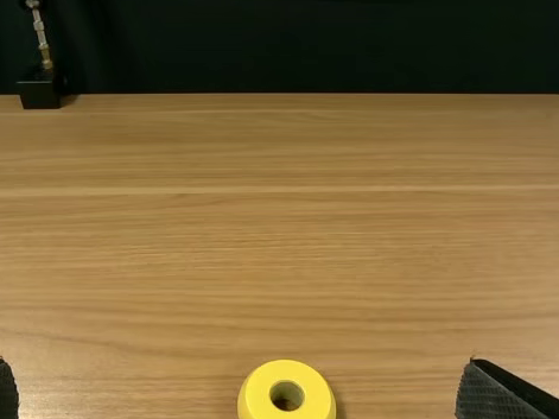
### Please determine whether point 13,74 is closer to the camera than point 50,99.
No.

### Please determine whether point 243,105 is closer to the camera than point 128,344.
No.

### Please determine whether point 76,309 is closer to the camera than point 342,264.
Yes.

